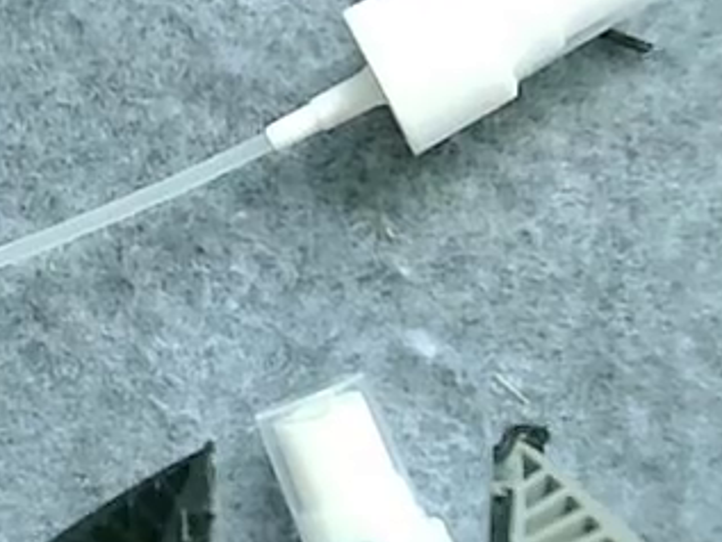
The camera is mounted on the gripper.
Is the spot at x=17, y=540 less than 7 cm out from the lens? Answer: no
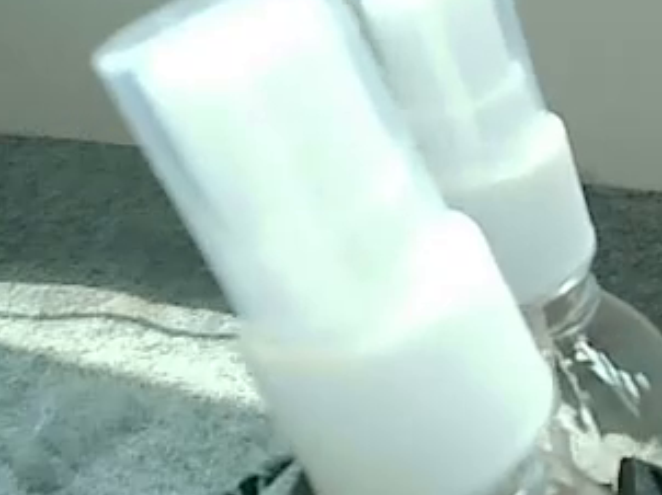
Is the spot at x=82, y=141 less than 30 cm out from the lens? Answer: no
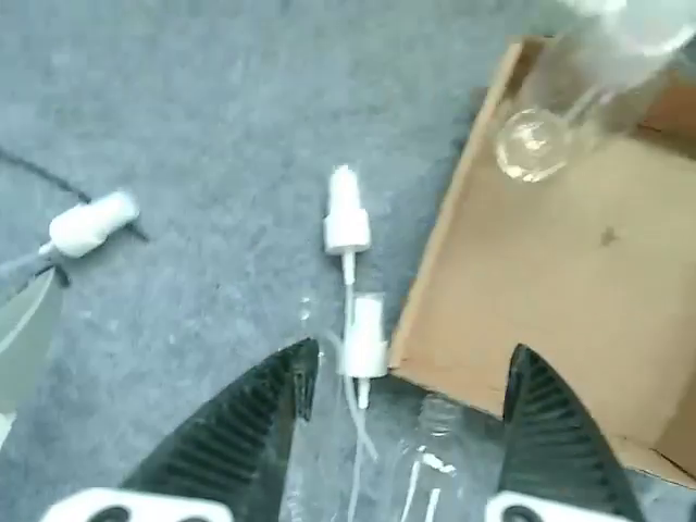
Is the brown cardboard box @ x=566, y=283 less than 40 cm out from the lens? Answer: yes
